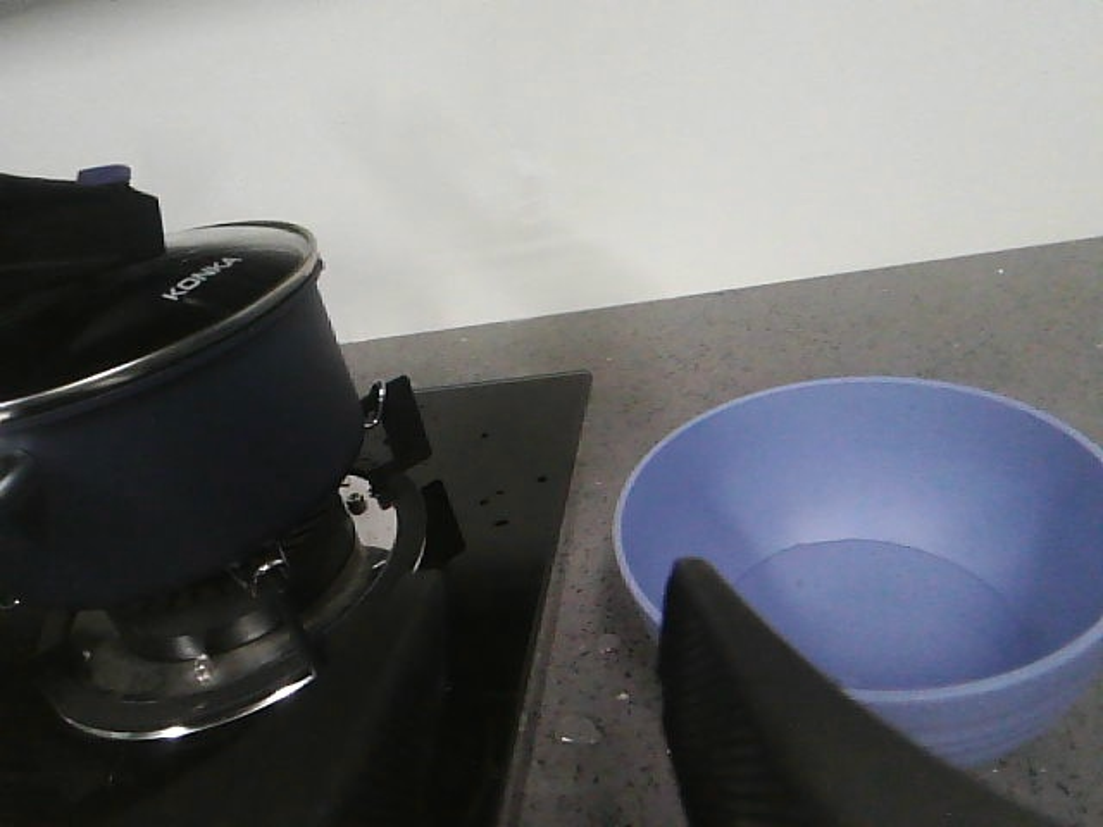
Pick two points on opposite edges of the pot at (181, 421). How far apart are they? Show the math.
Actual size ≈ 12.2 cm
Edge pixels: (116, 268), (201, 577)
Size in the image = √((201 - 116)² + (577 - 268)²) = 320 px
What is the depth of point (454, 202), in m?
0.589
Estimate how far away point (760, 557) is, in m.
0.336
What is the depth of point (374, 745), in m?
0.079
